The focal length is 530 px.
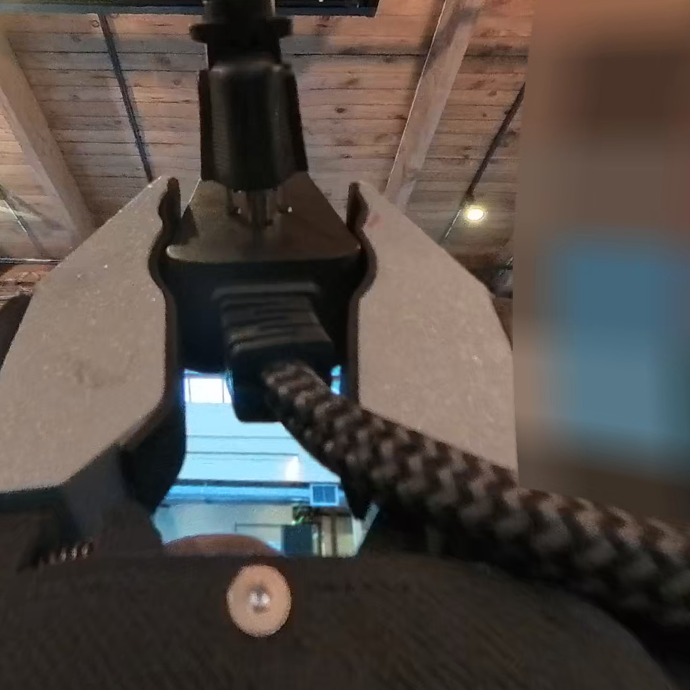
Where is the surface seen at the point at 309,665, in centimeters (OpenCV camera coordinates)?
(-0.4, 2.6, 5.3)

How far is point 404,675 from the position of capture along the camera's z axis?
2.11 inches

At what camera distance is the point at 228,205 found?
0.107m

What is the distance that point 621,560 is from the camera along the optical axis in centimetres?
6.8

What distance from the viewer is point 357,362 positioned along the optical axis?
0.273ft

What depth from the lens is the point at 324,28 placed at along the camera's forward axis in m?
2.586

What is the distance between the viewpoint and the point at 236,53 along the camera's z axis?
0.312ft

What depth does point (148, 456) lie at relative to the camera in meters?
0.072

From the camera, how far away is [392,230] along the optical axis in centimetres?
11.1

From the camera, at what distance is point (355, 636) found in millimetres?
55
